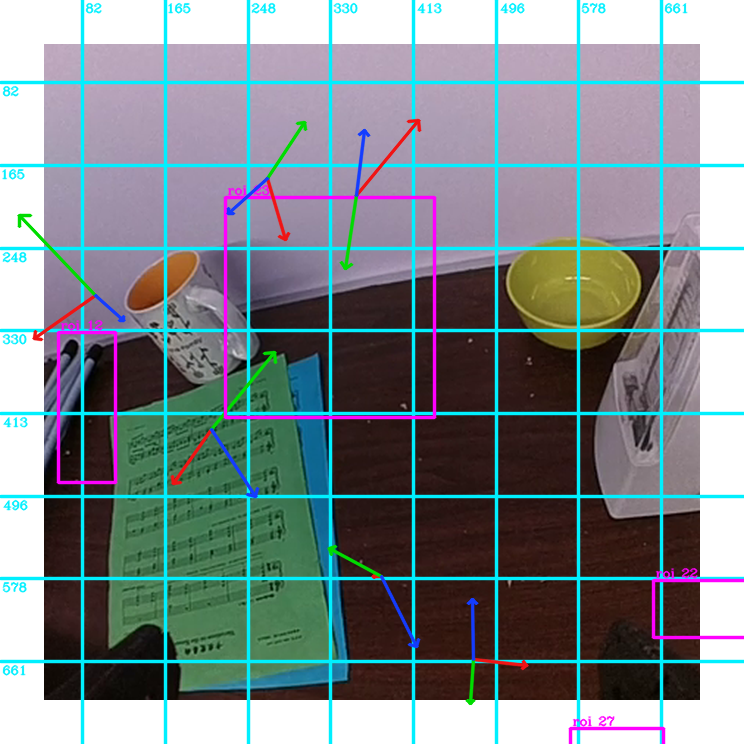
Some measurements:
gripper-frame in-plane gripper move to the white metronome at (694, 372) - right by 6 inches, up by 0 inches
